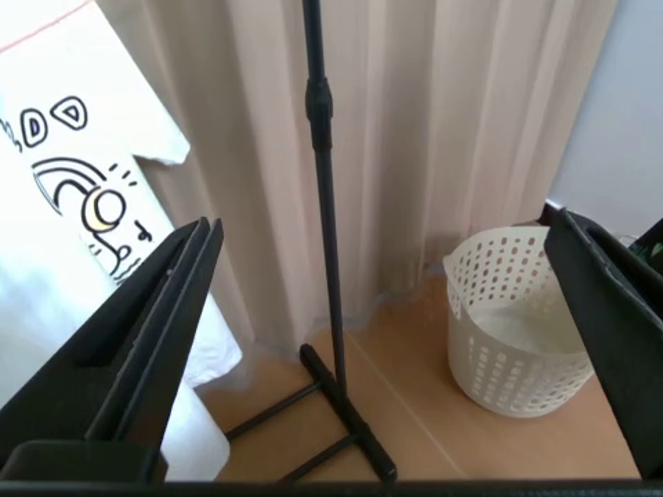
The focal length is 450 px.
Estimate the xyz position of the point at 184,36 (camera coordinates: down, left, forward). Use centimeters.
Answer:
(-31.9, 21.9, 68.4)

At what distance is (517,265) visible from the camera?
1.185 m

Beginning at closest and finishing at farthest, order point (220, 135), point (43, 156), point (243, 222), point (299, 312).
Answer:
point (43, 156), point (220, 135), point (243, 222), point (299, 312)

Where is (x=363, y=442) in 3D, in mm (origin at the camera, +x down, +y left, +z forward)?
(453, -77, 1050)

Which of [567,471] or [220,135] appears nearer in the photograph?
[220,135]

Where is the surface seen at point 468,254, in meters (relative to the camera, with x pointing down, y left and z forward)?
(0.015, -0.345, 1.116)

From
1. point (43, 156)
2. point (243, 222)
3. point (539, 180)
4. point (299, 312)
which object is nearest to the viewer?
point (43, 156)

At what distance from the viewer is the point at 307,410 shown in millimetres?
1144

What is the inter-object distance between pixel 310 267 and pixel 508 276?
1.770 ft

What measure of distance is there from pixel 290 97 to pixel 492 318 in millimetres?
843

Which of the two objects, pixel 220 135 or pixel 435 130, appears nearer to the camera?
pixel 220 135

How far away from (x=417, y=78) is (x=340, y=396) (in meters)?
0.746

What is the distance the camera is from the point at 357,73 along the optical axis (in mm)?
807

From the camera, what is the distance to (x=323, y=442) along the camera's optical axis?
1.081 metres

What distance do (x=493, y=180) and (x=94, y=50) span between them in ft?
3.545

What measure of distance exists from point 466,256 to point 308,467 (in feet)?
2.036

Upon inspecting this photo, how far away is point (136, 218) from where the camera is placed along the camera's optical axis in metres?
0.583

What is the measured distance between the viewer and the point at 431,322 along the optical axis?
1.321m

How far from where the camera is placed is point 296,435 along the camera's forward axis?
1.098 metres

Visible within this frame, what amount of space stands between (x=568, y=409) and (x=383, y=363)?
1.560ft

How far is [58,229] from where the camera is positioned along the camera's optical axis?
403 mm

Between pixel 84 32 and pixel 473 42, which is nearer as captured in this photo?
pixel 84 32

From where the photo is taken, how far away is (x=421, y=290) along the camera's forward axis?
141.8 cm
